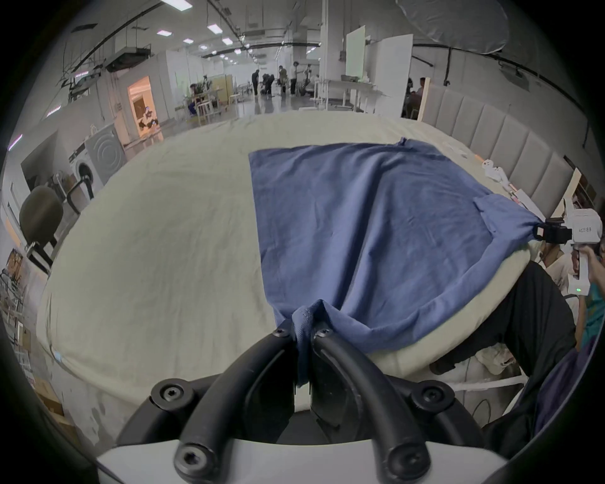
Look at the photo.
1. Distance from camera to the point at x=312, y=227: does it exceed 50 cm?
No.
2. Can you tell how far the point at x=359, y=170 is from the camera? Report lengths in cm. Just the number.
34.2
3. Estimate the distance between the camera and the point at x=222, y=319. Report lengths in cm. Just the number.
15.8
4. How far into the scene is the point at x=193, y=270, counting from the camera? Report lengths in cm. Just the number.
19.3
